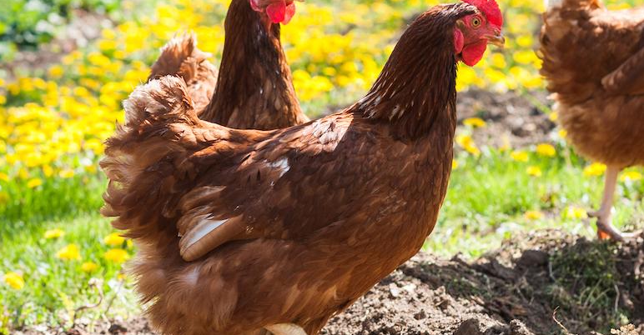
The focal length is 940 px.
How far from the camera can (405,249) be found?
11.0 feet

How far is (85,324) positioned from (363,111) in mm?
2008

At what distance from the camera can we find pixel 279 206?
3.25m

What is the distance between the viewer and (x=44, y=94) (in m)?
7.61

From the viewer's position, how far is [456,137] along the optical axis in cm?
655

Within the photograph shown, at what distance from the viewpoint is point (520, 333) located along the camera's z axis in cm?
374

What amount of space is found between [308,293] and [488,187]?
109 inches

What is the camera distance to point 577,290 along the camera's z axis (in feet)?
14.8

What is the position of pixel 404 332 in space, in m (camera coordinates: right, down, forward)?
(0.34, 0.69, 3.96)

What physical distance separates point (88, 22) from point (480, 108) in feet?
14.1

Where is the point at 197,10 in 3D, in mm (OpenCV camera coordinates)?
(-1275, -1607, 9610)

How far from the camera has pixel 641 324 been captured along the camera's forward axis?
4277 millimetres

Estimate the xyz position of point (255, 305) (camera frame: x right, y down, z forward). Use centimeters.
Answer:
(-23, 48, 324)

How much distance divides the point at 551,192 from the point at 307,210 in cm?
288

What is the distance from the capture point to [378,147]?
3.34 meters

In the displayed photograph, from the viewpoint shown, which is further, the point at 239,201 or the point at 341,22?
the point at 341,22

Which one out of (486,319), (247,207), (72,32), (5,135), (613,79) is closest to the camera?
(247,207)

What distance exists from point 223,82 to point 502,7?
5293 mm

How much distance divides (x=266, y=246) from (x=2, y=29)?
6.15 metres

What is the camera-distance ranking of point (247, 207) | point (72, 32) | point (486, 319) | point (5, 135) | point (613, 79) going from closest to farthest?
point (247, 207), point (486, 319), point (613, 79), point (5, 135), point (72, 32)

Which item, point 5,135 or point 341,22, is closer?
point 5,135

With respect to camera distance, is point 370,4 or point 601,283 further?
point 370,4

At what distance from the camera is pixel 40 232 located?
544 cm
